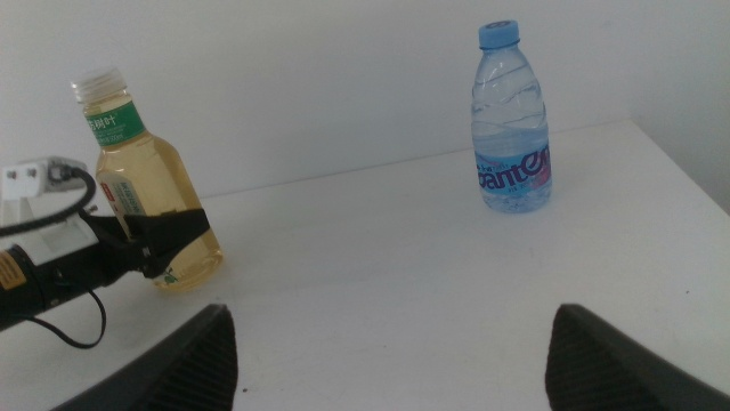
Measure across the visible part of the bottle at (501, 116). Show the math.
True size ≈ 6.0 cm
Edges: (473, 119), (545, 113)
Size in pixels = √((545 − 473)² + (119 − 113)²) = 72 px
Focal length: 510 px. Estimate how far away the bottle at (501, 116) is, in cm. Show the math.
Depth = focal length × true size / size in pixels = 510 × 6.0 / 72 = 42.5 cm
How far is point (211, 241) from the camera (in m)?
0.499
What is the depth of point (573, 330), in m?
0.104
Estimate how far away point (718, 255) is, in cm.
35.7
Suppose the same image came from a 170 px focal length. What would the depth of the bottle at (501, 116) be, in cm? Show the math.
Depth = focal length × true size / size in pixels = 170 × 6.0 / 72 = 14.2 cm
